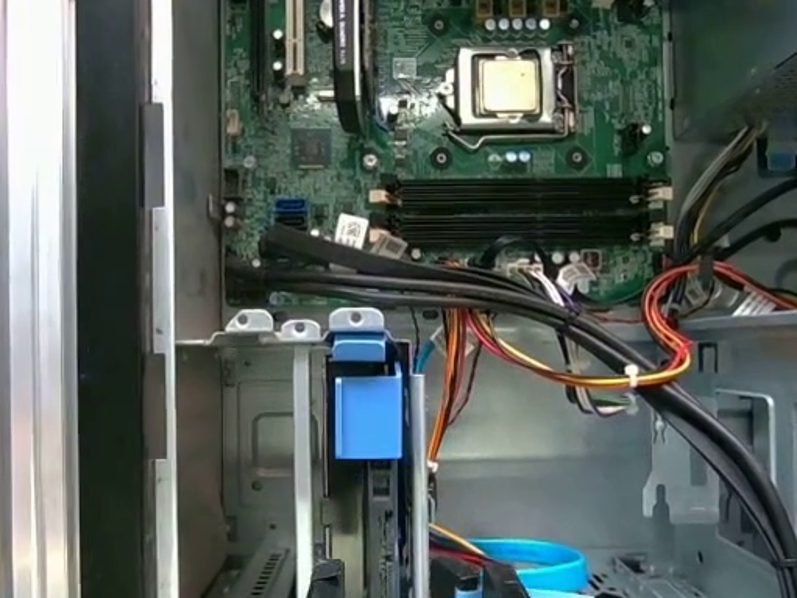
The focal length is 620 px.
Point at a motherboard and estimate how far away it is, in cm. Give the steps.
Location: (426, 108)
Opposite edges: (223, 129), (663, 129)
Apparent size = 663 - 223 = 440 px
Physical size: about 24.3 cm
Distance from the camera = focal length * physical size / apparent size = 620 * 24.3 / 440 = 34.2 cm
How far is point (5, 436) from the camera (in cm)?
35.1
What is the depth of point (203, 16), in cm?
31.2
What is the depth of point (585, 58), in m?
0.341
